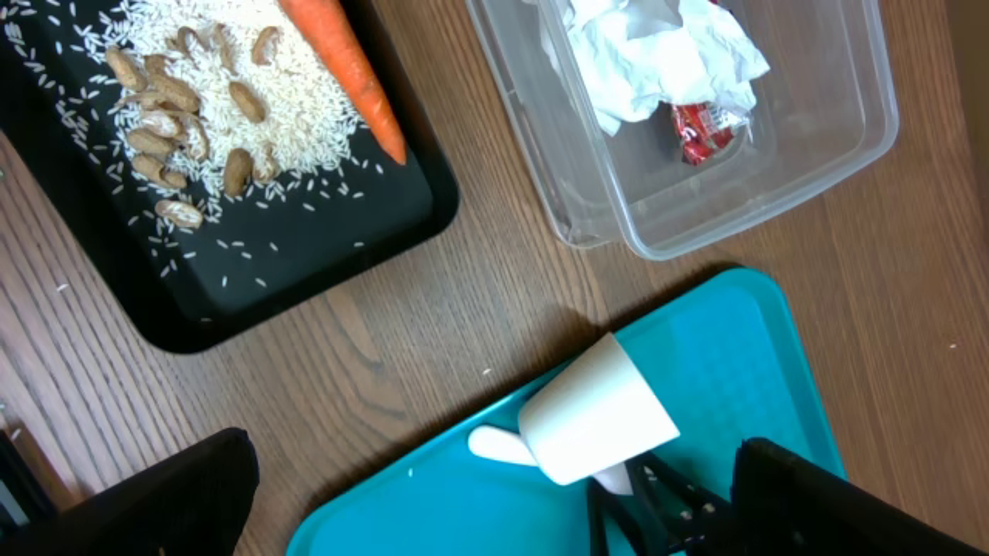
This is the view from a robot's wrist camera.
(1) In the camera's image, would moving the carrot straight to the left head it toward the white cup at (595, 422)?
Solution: no
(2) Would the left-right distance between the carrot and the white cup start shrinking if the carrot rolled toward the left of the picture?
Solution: no
